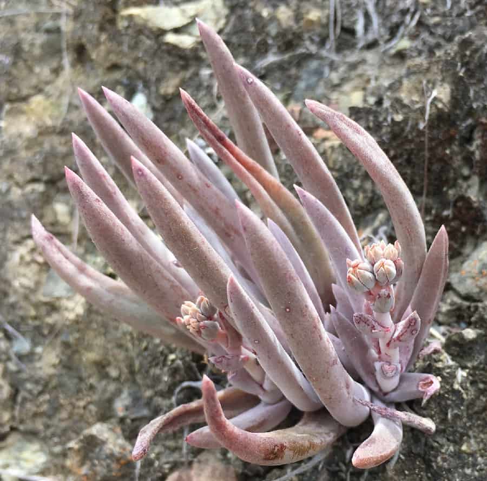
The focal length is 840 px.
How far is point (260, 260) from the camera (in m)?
0.20
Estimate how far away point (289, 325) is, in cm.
20.7
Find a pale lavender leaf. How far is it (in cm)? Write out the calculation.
Pixel: (302, 323)
Opposite edges: (238, 204), (354, 423)
Size in pixels = sqrt((354 - 238)^2 + (423 - 204)^2) = 248 px
True size ≈ 6.1 cm
Depth = focal length * true size / size in pixels = 840 * 6.1 / 248 = 20.7 cm
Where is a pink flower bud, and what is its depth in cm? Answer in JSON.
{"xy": [360, 275], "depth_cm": 20.8}
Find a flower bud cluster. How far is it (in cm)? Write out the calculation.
Pixel: (375, 267)
Opposite edges: (348, 285), (400, 251)
Size in pixels = sqrt((400 - 348)^2 + (285 - 251)^2) = 62 px
True size ≈ 1.5 cm
Depth = focal length * true size / size in pixels = 840 * 1.5 / 62 = 20.3 cm
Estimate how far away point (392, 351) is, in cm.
23.1
